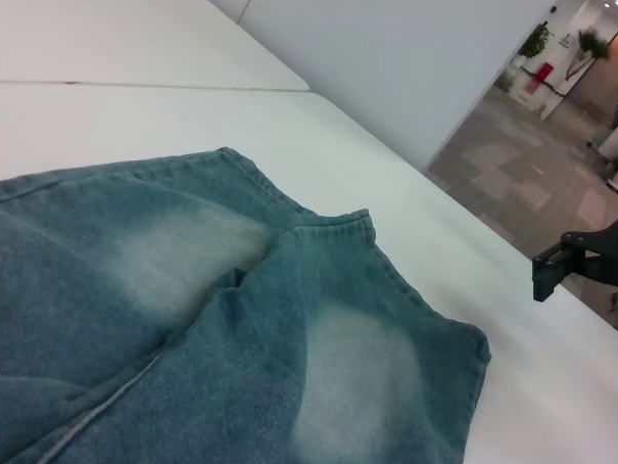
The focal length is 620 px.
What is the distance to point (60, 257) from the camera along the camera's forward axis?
35.2 cm

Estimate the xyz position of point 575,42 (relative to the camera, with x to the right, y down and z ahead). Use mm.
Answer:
(2482, -1770, 5908)

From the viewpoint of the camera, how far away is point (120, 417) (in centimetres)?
26.2

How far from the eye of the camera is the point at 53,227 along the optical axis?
373 millimetres

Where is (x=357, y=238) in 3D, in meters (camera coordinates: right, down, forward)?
(0.042, 0.006, 0.544)

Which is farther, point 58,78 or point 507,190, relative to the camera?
point 507,190

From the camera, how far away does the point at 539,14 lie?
820 millimetres

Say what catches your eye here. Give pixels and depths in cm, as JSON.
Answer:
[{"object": "hem", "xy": [478, 343], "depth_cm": 53.2}]

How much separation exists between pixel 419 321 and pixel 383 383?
107mm

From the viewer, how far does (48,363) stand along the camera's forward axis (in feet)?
0.970

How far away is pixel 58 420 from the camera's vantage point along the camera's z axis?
24.4 centimetres

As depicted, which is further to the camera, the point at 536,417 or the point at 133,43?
the point at 133,43

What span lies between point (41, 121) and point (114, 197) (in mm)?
95

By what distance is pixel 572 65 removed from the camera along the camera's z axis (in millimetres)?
6001

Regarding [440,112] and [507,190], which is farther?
[507,190]

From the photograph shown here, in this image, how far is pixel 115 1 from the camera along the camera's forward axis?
2.533ft

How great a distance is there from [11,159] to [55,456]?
0.788ft

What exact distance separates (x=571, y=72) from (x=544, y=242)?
3061 millimetres
